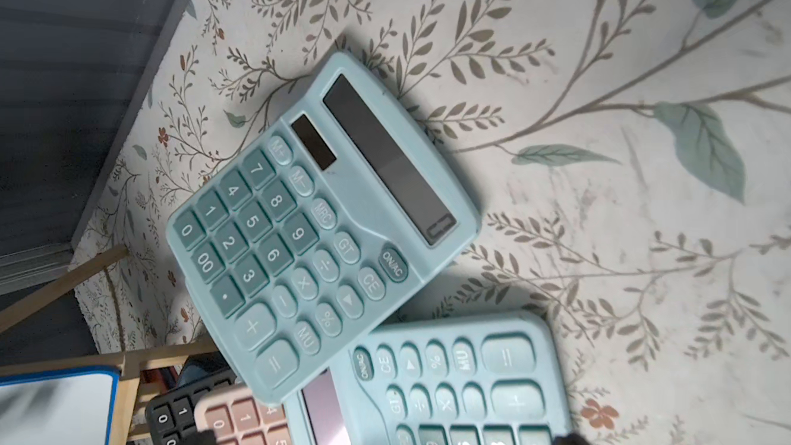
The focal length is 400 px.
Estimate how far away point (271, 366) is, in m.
0.212
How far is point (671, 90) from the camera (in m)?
0.144
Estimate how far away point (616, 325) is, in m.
0.171
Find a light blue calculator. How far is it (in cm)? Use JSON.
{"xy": [425, 425], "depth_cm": 21.5}
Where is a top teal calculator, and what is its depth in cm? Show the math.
Position in the image: (315, 234)
Opposite edges: (204, 322), (421, 132)
Size in pixels = √((421 - 204)² + (322 - 132)²) = 288 px
True size ≈ 15.5 cm
Distance = focal length × true size / size in pixels = 400 × 15.5 / 288 = 21.5 cm
